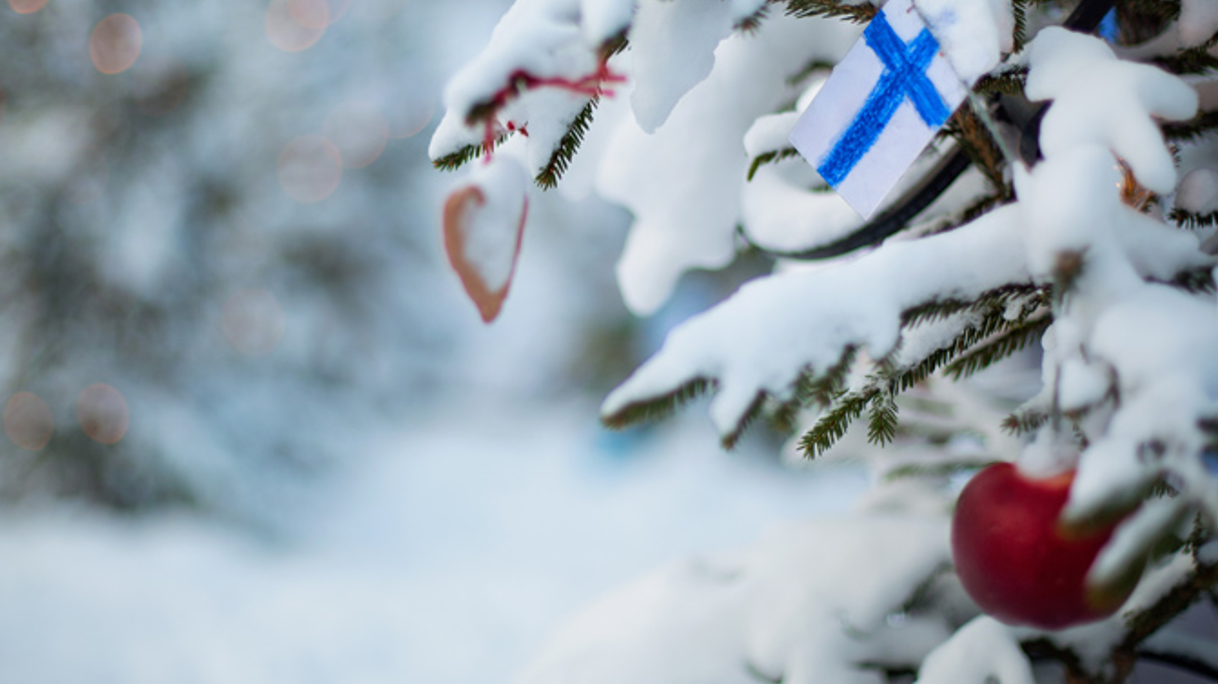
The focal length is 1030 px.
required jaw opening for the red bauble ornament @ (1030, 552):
0.066 m.
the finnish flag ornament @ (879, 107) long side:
0.066 m.
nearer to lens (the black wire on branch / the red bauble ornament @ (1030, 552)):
The red bauble ornament.
